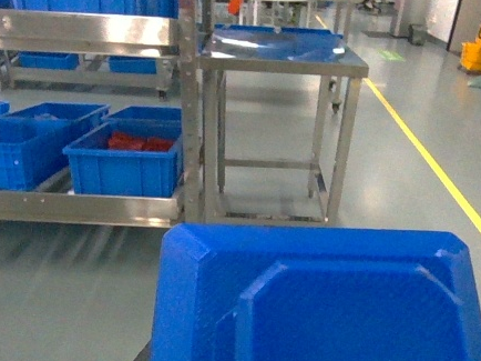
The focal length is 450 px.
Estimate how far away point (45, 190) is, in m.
1.495
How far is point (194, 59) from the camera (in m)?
1.352
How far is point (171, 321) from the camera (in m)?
0.065
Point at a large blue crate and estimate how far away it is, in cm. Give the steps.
Position in the image: (102, 171)
Edges: (66, 155), (181, 160)
Apparent span = √((181 - 66)² + (160 - 155)²) = 115 px
True span ≈ 36.8 cm
Depth = focal length × true span / apparent span = 450 × 36.8 / 115 = 144.0 cm
